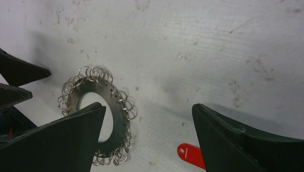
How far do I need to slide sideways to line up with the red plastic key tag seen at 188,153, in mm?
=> 49 millimeters to the right
